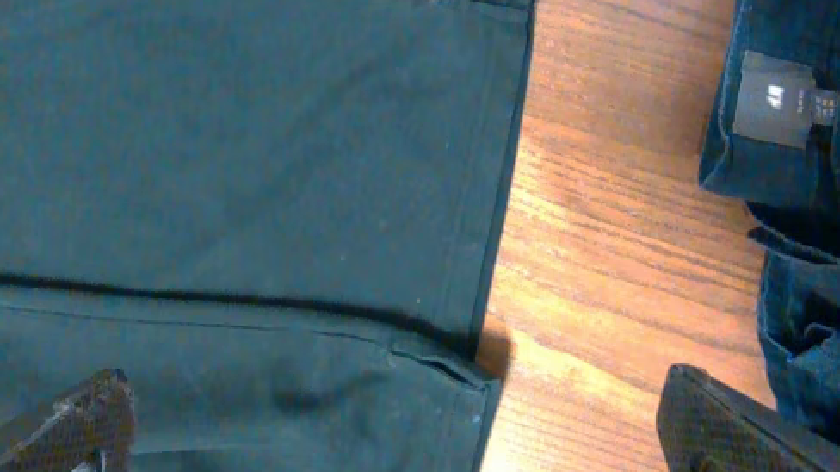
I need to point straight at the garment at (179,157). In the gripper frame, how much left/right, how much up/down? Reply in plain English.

To center the garment at (179,157) on the tool axis, the gripper moves 12.1 centimeters left and 3.4 centimeters down.

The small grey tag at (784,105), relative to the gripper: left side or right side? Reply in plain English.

To line up with the small grey tag at (784,105), the gripper must shift right.

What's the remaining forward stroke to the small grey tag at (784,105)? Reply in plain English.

The fingertips would draw even with the small grey tag at (784,105) after a forward move of 16.1 centimeters.

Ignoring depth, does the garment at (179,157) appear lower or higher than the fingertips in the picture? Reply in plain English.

In the picture, the garment at (179,157) appears higher than the fingertips.

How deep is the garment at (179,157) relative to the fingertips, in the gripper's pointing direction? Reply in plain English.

Depth-wise, along the approach, the garment at (179,157) lies in front of the fingers by 22.8 centimeters.

